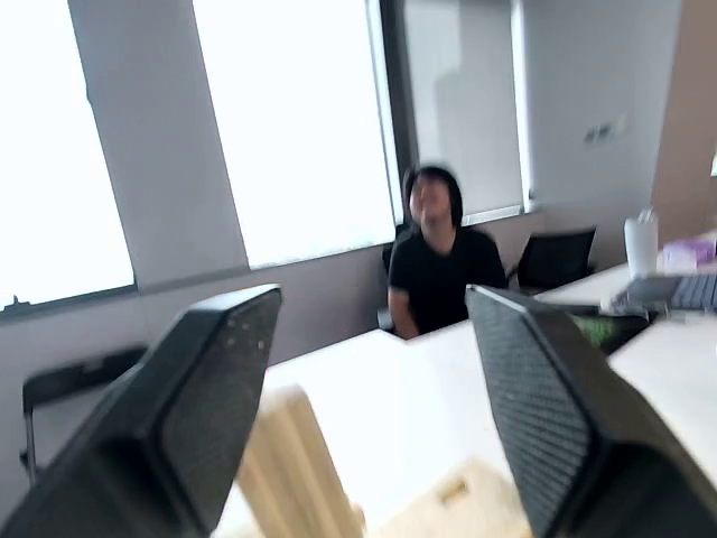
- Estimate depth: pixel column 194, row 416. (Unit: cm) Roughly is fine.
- ~6 centimeters.
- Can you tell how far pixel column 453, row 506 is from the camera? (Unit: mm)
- ~338 millimeters.
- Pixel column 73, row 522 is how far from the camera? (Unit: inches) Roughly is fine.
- ~2 inches.
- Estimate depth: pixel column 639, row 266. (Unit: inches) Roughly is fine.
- ~41 inches.
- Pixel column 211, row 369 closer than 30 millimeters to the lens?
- No.
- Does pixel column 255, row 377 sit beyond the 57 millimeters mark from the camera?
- Yes.
